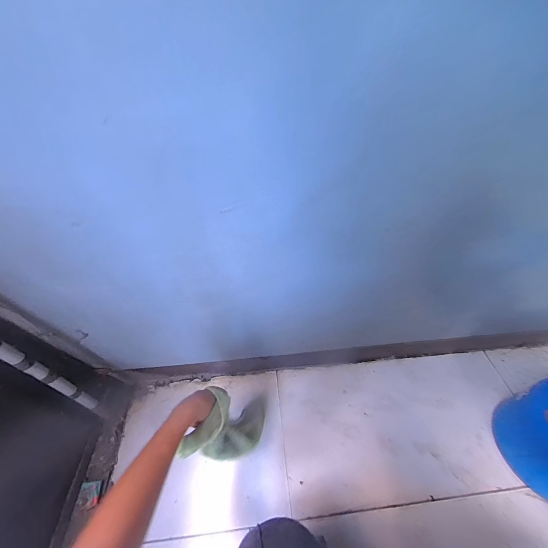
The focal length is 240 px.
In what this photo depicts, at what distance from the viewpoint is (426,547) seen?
0.465 meters

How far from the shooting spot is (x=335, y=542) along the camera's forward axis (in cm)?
48.4

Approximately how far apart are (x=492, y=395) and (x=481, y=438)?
0.117 metres

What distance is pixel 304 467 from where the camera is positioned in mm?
566

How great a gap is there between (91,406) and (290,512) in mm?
501

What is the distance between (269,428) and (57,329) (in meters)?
0.528

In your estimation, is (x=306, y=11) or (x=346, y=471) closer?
(x=306, y=11)

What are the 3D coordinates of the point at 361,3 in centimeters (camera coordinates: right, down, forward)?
(12.9, -39.8, 35.2)

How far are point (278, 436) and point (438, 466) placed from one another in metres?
0.366

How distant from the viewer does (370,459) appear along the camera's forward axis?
564 mm

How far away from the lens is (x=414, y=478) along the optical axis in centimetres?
53.4

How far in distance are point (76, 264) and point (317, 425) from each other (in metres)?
0.664

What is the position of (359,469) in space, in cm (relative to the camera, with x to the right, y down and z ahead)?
(19.9, 45.6, 55.6)

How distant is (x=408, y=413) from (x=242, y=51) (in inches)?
35.28

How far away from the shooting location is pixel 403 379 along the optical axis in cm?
66.1

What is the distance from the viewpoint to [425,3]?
29.0 cm

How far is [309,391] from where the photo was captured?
669 millimetres

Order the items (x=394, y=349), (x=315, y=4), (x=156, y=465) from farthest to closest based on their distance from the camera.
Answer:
(x=394, y=349), (x=315, y=4), (x=156, y=465)

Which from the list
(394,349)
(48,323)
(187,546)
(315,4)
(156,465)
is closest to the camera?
(156,465)

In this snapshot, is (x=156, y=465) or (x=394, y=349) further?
(x=394, y=349)

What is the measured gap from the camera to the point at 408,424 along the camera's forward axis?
1.942 feet

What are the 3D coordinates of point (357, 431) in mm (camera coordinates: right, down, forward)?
(210, 396, 601)

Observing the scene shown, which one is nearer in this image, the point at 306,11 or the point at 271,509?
the point at 306,11
